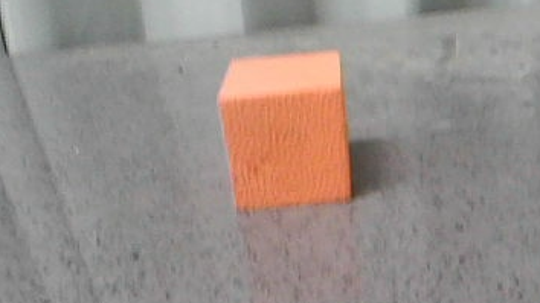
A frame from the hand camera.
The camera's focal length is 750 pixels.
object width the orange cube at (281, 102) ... 5.9 centimeters
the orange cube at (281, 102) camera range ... 35.5 centimeters
